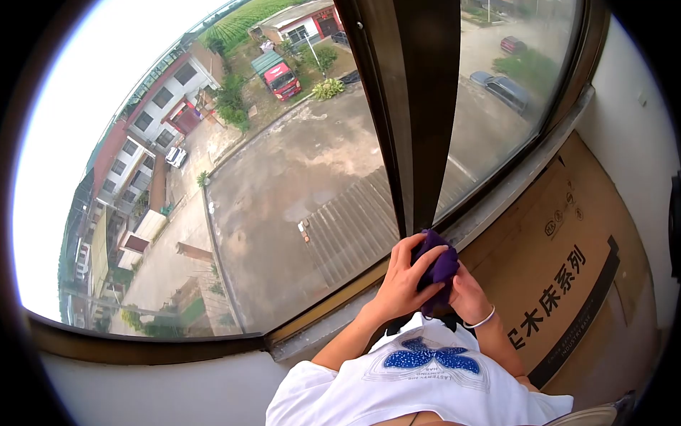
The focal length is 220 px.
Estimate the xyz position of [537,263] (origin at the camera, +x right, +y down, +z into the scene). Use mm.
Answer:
(1417, 339, 1079)

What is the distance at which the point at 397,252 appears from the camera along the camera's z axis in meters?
0.350

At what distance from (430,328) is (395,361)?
189 mm

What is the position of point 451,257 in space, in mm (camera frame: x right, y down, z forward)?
(173, 68, 309)

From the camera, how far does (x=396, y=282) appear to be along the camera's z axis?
1.092 ft

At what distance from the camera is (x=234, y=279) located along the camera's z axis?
6453 mm

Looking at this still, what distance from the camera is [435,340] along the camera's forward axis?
36.7 cm

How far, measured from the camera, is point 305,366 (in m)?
0.329

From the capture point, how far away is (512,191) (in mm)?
739

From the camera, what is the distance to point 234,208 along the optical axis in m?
7.240

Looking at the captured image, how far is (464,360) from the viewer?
0.232 m

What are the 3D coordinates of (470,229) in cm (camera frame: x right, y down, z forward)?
(49.7, 5.6, 73.9)

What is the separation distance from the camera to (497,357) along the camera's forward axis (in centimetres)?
25.7
